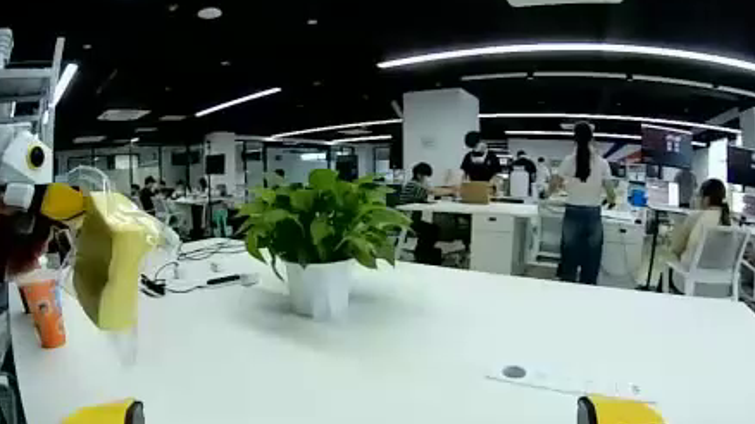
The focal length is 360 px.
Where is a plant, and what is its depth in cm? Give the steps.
Position in the image: (333, 221)
Edge pixels: (247, 224), (406, 215)
Size in pixels = √((406 − 247)² + (224 − 215)²) = 159 px
Physical size ≈ 35.0 cm
Depth = focal length × physical size ÷ size in pixels = 360 × 35.0 ÷ 159 = 79.2 cm
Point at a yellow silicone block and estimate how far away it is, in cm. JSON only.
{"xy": [114, 238], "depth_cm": 20.3}
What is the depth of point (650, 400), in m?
0.377
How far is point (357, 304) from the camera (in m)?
0.898
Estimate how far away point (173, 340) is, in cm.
66.0
